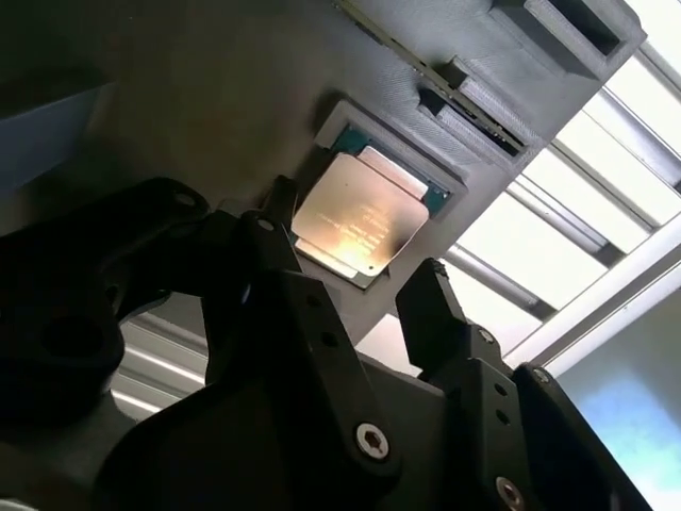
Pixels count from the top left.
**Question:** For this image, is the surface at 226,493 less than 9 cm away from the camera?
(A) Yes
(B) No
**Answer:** A

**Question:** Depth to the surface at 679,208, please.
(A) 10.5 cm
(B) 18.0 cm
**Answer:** B

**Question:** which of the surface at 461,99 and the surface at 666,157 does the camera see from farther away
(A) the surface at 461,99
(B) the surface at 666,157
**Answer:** B

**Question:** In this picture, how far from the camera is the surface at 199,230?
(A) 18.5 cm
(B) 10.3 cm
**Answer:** B

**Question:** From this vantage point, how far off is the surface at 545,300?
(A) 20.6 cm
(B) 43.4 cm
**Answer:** A

